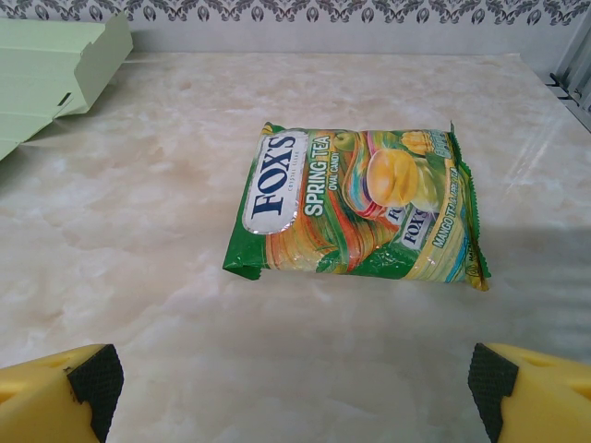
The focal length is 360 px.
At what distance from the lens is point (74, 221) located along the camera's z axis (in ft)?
0.79

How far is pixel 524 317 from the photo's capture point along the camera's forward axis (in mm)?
193

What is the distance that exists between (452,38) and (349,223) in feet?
1.07

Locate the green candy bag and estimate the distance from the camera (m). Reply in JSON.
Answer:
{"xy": [355, 208], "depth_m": 0.211}

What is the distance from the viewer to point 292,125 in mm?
318

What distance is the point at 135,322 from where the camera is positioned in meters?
0.19

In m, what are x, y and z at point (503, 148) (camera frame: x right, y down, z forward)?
(0.171, -0.063, 0.296)

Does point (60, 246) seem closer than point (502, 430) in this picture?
No

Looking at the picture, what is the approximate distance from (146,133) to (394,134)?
0.674 feet

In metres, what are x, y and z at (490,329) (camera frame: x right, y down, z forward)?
(0.102, 0.054, 0.188)

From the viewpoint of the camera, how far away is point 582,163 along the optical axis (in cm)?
28.1

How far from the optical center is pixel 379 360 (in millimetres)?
177

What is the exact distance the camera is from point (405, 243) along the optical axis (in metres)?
0.20

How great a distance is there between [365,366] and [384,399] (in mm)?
17

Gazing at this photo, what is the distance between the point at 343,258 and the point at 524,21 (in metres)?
0.38

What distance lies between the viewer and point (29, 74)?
1.263 feet

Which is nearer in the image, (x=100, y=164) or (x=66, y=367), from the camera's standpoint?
(x=66, y=367)

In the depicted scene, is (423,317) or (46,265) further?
(46,265)
